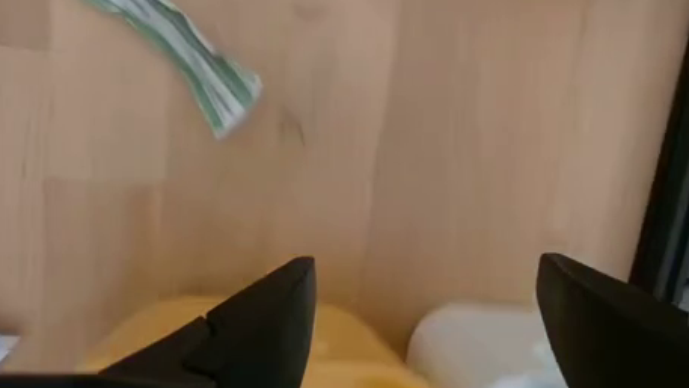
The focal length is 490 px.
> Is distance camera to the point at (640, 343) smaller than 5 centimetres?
No.
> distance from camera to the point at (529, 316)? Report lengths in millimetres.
253 millimetres.
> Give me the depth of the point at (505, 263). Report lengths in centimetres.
25.2 centimetres.
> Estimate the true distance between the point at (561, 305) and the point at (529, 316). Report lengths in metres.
0.177 metres.
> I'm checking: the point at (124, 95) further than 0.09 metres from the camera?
Yes.
